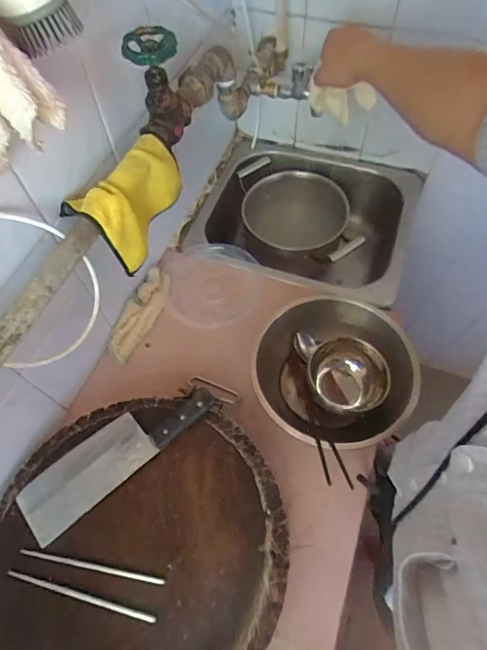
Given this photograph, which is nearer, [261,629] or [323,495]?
[261,629]

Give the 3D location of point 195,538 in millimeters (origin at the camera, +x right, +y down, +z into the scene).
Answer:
(-60, 265, 513)

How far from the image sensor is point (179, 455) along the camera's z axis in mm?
553

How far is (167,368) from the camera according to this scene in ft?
2.259

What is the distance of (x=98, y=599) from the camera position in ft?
1.588

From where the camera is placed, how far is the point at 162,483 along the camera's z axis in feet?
1.768

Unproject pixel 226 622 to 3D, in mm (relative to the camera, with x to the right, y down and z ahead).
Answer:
(-19, 334, 464)

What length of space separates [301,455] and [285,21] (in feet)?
2.276

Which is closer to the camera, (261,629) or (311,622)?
(261,629)

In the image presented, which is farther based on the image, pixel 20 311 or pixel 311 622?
pixel 311 622

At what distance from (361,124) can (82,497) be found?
80.9 centimetres

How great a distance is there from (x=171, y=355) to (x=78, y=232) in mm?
301

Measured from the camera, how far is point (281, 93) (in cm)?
68.8

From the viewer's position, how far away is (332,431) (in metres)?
0.633

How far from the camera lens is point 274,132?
90.0cm

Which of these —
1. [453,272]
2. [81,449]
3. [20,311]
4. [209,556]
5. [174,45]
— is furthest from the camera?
[453,272]

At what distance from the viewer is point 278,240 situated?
0.907 m

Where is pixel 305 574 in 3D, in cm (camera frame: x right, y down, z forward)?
(8.1, 32.4, 53.7)

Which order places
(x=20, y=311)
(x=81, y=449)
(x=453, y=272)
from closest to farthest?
(x=20, y=311) → (x=81, y=449) → (x=453, y=272)

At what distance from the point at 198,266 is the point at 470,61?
496mm

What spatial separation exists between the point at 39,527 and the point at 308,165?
799 mm

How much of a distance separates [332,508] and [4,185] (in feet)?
1.845

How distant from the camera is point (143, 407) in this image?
0.593 meters
